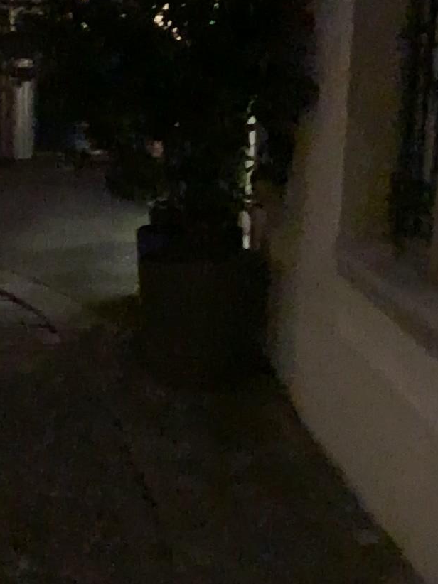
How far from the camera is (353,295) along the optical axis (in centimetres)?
366

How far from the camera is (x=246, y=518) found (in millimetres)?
3405

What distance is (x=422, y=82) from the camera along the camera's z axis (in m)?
3.49

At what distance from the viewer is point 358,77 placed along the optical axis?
3.96m

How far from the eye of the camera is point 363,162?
3.91 metres

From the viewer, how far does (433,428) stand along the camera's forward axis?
113 inches

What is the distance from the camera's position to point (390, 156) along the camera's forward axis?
3.73 meters

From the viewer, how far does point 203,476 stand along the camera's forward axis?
3.75 meters
